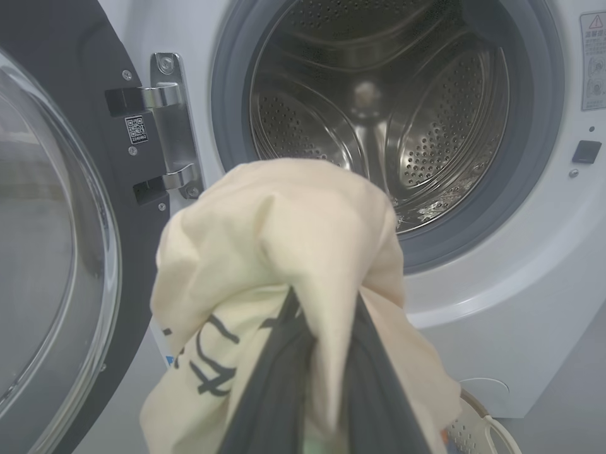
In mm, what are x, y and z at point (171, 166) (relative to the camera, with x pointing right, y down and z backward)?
(-130, -59, -321)

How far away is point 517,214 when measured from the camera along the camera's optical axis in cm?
32.0

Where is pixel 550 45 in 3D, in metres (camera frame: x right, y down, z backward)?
(0.210, -0.156, -0.246)

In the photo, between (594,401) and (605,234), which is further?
(594,401)

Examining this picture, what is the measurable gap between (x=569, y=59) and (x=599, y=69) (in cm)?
2.9

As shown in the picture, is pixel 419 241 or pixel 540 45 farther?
pixel 419 241

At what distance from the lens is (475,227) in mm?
330

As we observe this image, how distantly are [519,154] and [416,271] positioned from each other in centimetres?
16.9

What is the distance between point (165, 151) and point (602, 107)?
41.4 cm

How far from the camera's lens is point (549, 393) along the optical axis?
1.719 feet

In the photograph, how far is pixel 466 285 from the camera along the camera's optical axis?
366 millimetres

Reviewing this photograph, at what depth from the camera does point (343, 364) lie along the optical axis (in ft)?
0.23

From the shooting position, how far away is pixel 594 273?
0.32 m

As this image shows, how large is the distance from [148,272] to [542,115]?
39.7 centimetres

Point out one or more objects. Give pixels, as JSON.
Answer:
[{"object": "washing machine door", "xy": [22, 253]}]

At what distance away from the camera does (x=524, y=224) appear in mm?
322

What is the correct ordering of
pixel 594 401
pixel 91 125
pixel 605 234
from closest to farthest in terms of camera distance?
pixel 91 125 → pixel 605 234 → pixel 594 401

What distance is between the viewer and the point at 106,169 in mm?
247
